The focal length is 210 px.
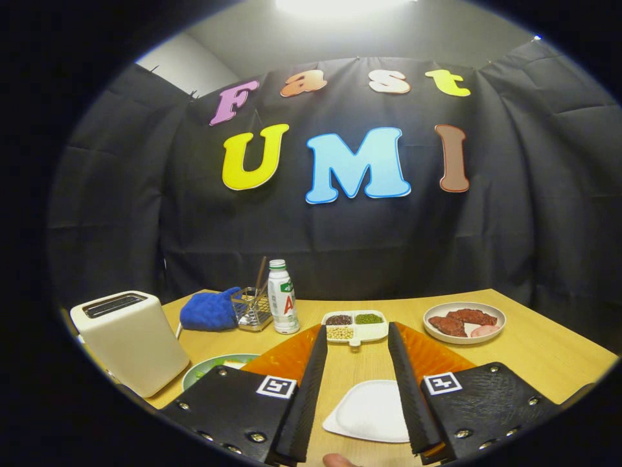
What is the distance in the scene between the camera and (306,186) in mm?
715

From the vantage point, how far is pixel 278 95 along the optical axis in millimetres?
778

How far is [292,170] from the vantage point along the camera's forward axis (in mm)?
731

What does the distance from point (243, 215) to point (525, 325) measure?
0.961 meters

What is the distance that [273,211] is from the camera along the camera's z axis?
74.7 centimetres

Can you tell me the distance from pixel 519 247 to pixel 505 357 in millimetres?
559

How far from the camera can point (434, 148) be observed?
1.939ft

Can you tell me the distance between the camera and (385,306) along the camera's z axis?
22.20 inches

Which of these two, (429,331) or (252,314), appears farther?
(252,314)

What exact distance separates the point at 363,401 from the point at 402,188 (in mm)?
652

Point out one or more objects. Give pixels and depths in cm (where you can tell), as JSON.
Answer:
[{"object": "cream-white boxy toaster", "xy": [128, 340]}, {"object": "blue oven mitt", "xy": [210, 310], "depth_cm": 47.9}, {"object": "round green plate", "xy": [206, 368]}, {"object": "pale wooden worktop", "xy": [552, 353]}, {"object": "small white divided dish", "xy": [356, 326], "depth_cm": 44.8}, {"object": "green cap", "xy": [278, 263], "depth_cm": 46.6}]

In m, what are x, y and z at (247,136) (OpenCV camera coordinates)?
(-0.296, -0.468, 0.795)

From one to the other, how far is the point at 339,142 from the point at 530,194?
79.1cm

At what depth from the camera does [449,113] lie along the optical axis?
1.861 ft

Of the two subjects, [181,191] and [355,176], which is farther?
[181,191]

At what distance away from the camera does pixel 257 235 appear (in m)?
0.762

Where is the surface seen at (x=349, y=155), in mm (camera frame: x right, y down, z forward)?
(119, -307, 672)

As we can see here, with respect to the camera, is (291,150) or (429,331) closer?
(429,331)
